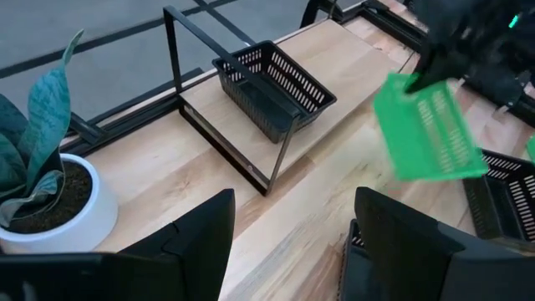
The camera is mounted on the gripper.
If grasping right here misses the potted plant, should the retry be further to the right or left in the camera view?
left
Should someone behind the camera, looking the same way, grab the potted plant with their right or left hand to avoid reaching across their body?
left
